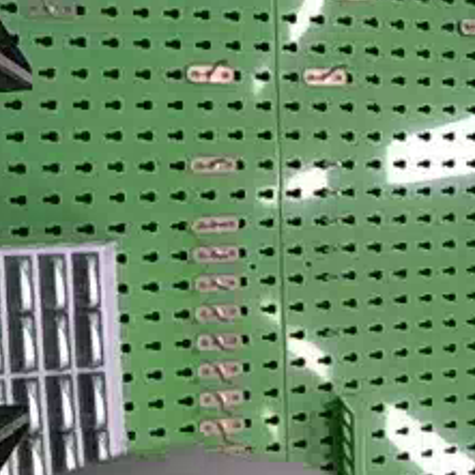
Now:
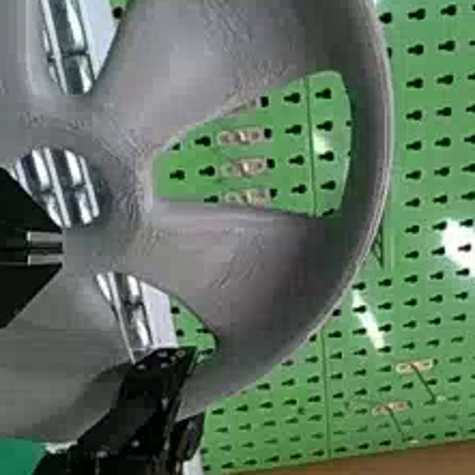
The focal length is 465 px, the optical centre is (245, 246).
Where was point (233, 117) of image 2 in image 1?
[215, 351]
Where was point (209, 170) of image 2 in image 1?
[188, 401]
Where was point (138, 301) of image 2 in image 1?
out of view
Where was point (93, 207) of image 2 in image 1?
[79, 452]
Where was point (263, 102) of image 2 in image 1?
[243, 338]
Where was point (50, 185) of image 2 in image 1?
[39, 429]
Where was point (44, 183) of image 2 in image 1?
[32, 427]
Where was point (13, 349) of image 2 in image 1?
out of view
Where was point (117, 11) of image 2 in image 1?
[121, 257]
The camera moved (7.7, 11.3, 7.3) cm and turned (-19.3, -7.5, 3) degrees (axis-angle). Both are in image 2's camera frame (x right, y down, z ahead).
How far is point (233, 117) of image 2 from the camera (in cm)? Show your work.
In image 1: (215, 351)
Lens distortion: small
Without the rotation = (215, 351) rotated by (19.3, 7.5, -3) degrees = (278, 192)
Parallax in y = 192 - 117 = 75 px
Pixels from centre = 192 - 246 = -54 px
Depth = (focal length * move down - pixels from centre * move ahead) / parallax = (465 * 11.3 - (-54) * 7.3) / 75 = (5254.5 - (-394.2)) / 75 = 5648.7 / 75 = 75.3 cm
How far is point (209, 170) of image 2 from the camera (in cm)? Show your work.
In image 1: (188, 401)
Lens distortion: small
Without the rotation = (188, 401) rotated by (19.3, 7.5, -3) degrees = (255, 239)
Parallax in y = 239 - 170 = 69 px
Pixels from centre = 239 - 246 = -7 px
Depth = (focal length * move down - pixels from centre * move ahead) / parallax = (465 * 11.3 - (-7) * 7.3) / 69 = (5254.5 - (-51.1)) / 69 = 5305.6 / 69 = 76.9 cm
